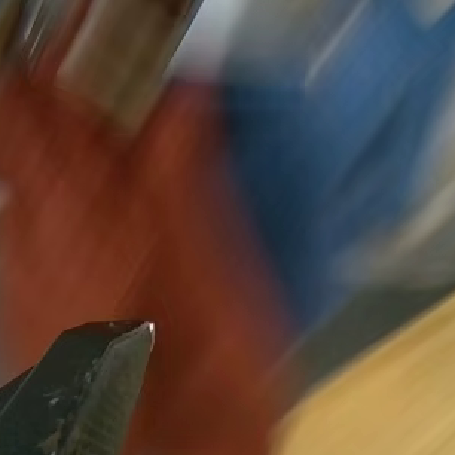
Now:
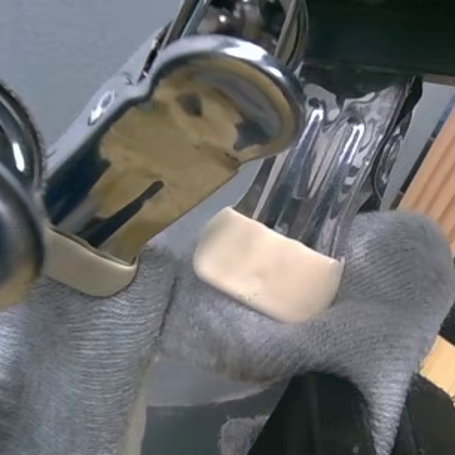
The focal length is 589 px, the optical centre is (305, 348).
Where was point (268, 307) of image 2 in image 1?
out of view
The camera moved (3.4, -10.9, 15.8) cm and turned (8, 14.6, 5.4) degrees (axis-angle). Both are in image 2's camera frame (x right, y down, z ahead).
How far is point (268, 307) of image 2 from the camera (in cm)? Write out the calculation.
Same point in image 1: out of view, so can't triangulate
Estimated depth ≈ 8.5 cm
